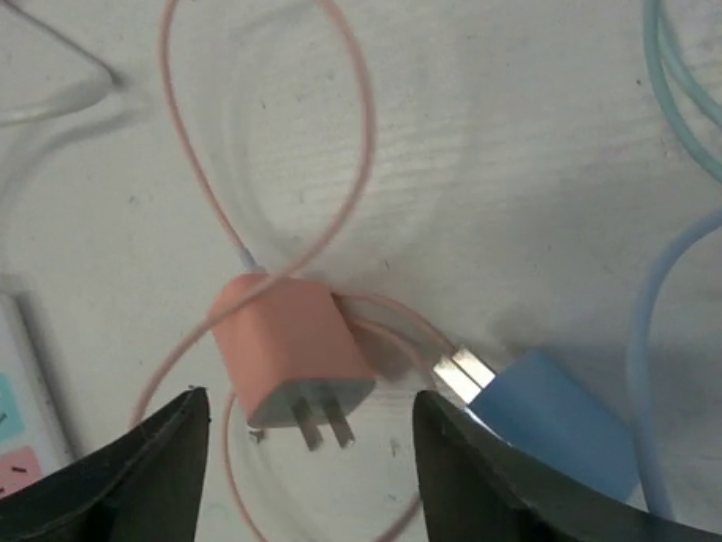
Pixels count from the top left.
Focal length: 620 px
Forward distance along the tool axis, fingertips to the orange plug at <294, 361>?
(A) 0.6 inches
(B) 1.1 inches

(B) 1.1 inches

